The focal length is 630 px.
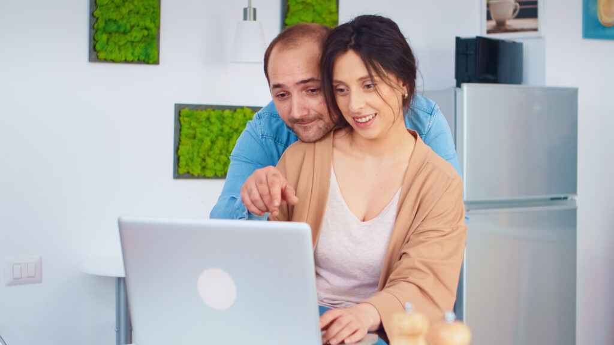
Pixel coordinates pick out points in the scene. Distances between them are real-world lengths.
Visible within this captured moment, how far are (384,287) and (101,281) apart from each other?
2.14m

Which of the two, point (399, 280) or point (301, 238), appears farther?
point (399, 280)

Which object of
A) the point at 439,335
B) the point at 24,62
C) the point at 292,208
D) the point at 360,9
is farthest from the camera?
the point at 360,9

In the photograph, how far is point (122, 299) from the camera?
8.73 feet

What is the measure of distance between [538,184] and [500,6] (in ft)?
3.53

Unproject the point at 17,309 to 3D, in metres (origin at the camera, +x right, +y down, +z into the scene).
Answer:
(-1.29, 0.61, 2.81)

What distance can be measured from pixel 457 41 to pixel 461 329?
106 inches

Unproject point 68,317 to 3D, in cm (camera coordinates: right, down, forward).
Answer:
(-109, 67, 290)

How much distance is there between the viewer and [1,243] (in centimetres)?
277

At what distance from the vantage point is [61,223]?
9.40ft

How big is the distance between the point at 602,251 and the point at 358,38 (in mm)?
2901

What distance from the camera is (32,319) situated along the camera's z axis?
2.84m

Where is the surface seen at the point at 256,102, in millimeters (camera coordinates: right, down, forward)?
(-252, -351, 3176)

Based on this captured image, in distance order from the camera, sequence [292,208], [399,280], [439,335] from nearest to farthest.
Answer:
[439,335], [399,280], [292,208]

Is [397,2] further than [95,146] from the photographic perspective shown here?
Yes

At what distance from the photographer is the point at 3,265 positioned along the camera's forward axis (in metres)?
2.76

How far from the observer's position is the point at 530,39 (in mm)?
3438

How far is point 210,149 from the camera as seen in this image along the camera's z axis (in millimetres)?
3094

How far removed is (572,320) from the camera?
3146 mm

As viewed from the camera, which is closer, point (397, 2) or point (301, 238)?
point (301, 238)

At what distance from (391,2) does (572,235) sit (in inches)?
59.9

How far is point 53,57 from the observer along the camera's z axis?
283 cm

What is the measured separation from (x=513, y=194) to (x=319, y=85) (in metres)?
1.91
